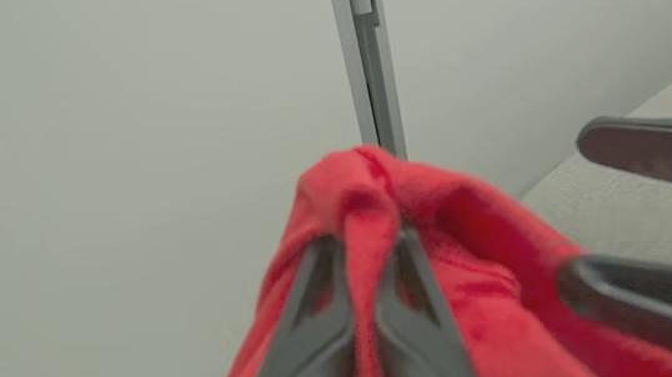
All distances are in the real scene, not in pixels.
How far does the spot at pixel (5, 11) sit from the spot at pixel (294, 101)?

That's roughly 28.6 cm.

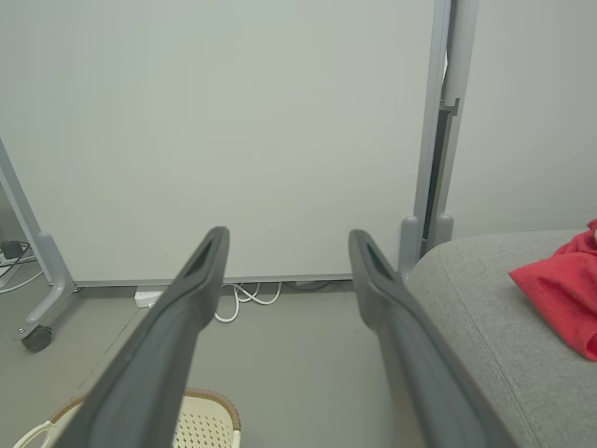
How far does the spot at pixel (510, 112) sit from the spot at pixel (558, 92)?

That's roughly 9.3 cm.

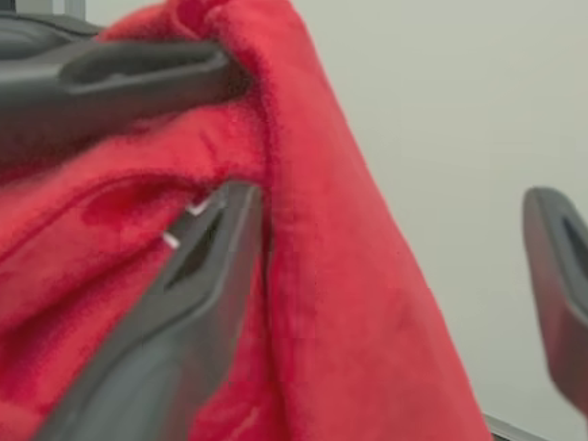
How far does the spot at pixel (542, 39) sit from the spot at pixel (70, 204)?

That's roughly 52.7 cm.

